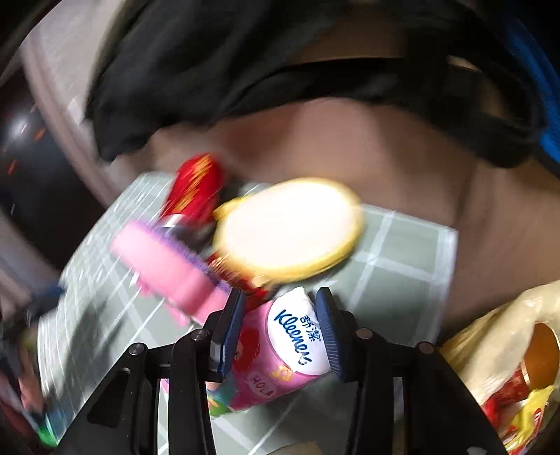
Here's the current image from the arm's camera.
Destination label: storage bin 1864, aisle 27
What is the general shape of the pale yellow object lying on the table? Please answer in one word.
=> Round
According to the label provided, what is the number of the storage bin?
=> Storage bin 1864
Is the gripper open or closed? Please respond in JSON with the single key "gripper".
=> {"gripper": "open"}
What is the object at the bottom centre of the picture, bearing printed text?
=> A pink Kleenex tissue pack
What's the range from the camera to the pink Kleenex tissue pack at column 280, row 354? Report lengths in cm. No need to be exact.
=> 10 cm
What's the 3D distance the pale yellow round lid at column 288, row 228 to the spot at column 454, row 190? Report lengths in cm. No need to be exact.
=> 13 cm
